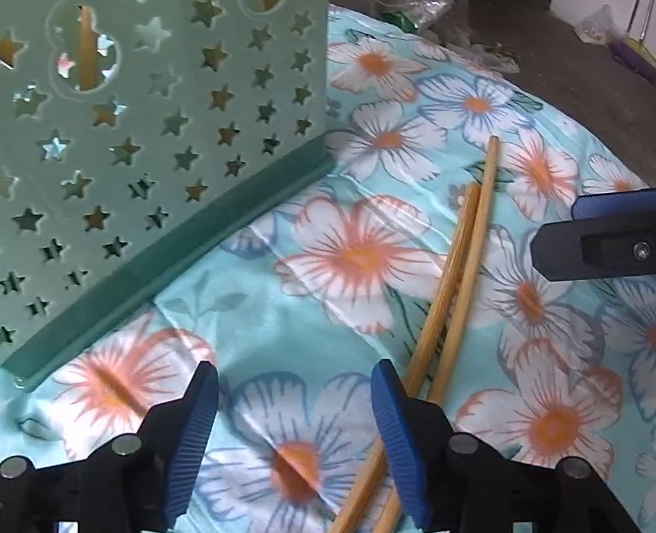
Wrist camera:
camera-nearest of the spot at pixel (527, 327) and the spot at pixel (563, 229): The spot at pixel (563, 229)
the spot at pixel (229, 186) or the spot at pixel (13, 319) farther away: The spot at pixel (229, 186)
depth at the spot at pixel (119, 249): 0.128 meters
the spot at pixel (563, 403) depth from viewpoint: 0.123 meters
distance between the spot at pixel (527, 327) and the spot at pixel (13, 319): 0.192 meters
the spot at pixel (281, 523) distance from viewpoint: 0.100 meters
